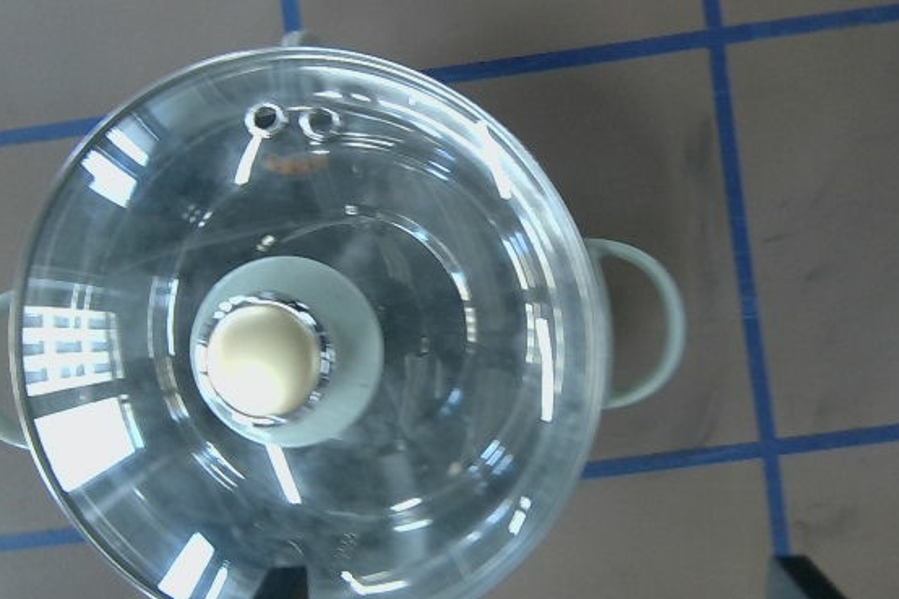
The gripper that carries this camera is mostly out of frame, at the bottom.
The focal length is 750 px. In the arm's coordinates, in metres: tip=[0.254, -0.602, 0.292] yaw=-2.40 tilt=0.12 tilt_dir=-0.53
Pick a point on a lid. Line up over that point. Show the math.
Lid: pixel (312, 330)
Where the gripper would land: (515, 405)
Gap right in the picture ≈ -0.076 m
Gap up in the picture ≈ 0.050 m
Picture right, in the arm's axes = (cos(yaw), sin(yaw)) = (cos(-2.40), sin(-2.40)) = (-0.737, -0.675)
Picture up, in the arm's axes = (-sin(yaw), cos(yaw)) = (0.675, -0.737)
Move = gap right · picture right + gap up · picture up = -0.076 · (-0.737, -0.675) + 0.050 · (0.675, -0.737) = (0.090, 0.014) m
Goal = tip + move = (0.254, -0.602) + (0.090, 0.014) = (0.344, -0.588) m
Distance to move = √(0.090² + 0.014²) = 0.091 m
Lined up before the move (within 0.02 m)? 0.091 ≥ 0.02, so no
